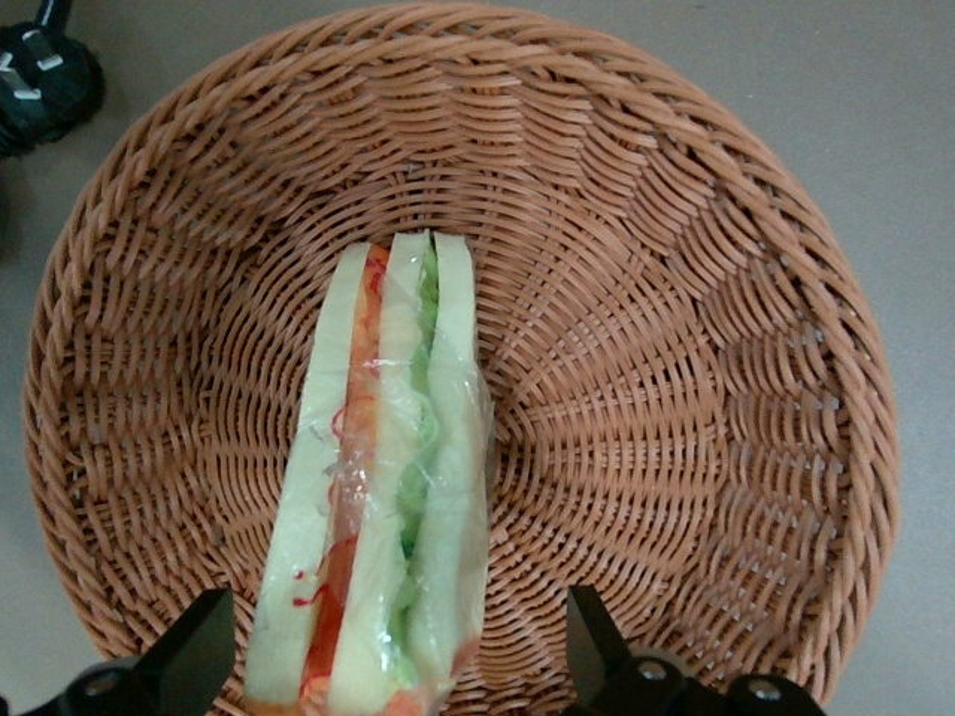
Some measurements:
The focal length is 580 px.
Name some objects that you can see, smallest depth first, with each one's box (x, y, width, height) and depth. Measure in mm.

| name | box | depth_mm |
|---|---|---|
| wrapped sandwich | [245, 231, 244, 485] | 123 |
| brown wicker basket | [25, 4, 873, 709] | 209 |
| black power plug | [0, 0, 104, 157] | 224 |

